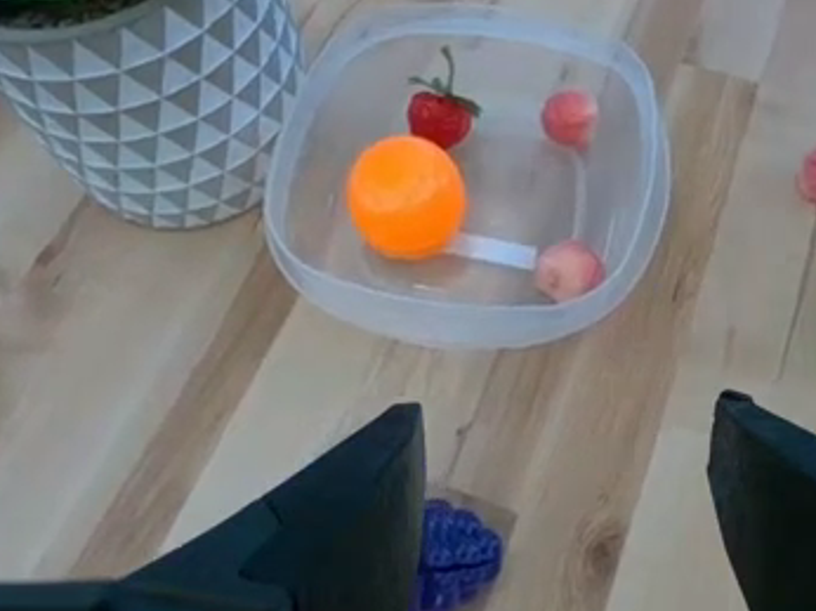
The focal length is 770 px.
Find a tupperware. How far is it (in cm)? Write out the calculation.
Pixel: (555, 194)
Edges: (286, 128), (658, 233)
Span in pixels = √((658 − 286)² + (233 − 128)²) = 387 px
Actual span ≈ 17.9 cm
Distance from the camera = focal length × actual span ÷ span in pixels = 770 × 17.9 ÷ 387 = 35.6 cm
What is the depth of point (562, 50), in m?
0.370
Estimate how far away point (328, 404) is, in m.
0.336
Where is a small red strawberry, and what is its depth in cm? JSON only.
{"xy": [439, 114], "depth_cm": 36.7}
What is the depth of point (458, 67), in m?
0.396
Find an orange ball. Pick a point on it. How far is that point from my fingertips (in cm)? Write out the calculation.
Where the fingertips would meet: at (561, 433), depth ≈ 11.0 cm
Orange ball: at (406, 196), depth ≈ 32.7 cm
Forward = object depth − fingertip depth = 32.7 − 11.0 = 21.7 cm
Right of the fingertips ≈ -4.6 cm
Down from the fingertips ≈ -6.3 cm
Total distance = √(forward² + right² + down²) = √(21.7² + (-4.6)² + (-6.3)²) = 23.1 cm
